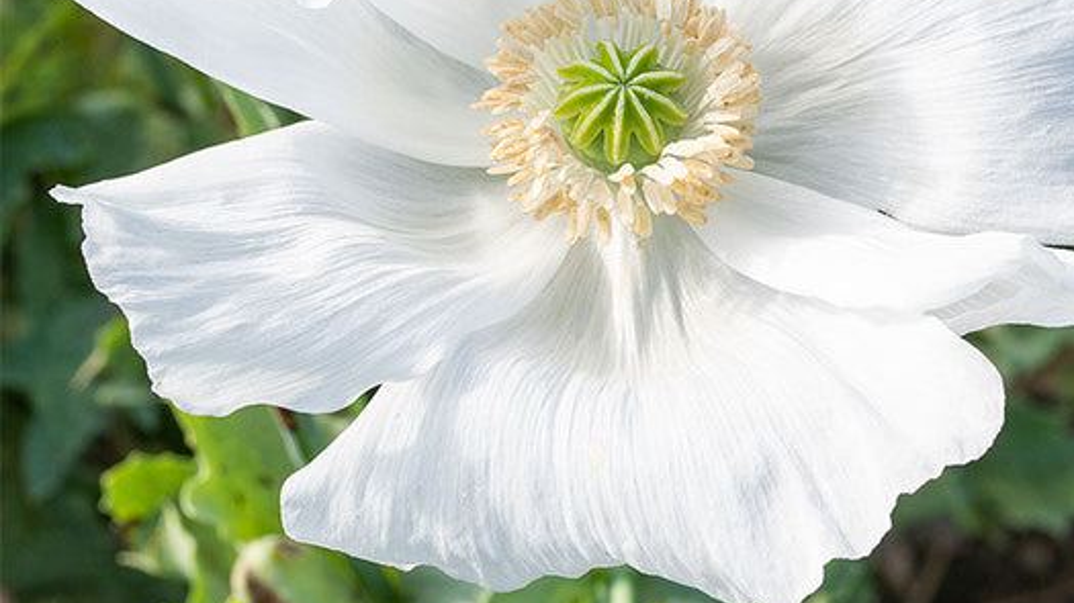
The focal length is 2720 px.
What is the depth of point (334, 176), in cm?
26.4
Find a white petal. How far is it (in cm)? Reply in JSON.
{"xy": [651, 436], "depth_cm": 25.0}
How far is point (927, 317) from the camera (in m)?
0.247
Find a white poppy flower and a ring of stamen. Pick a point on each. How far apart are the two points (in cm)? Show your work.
White poppy flower: at (614, 131), depth ≈ 26.9 cm
Ring of stamen: at (620, 105), depth ≈ 26.8 cm
Offset across the image ≈ 0.3 cm
Depth offset = 26.9 - 26.8 = 0.1 cm
Distance = sqrt(offset across the image^2 + depth offset^2) = sqrt(0.3^2 + 0.1^2) = 0.3 cm
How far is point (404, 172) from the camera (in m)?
0.275
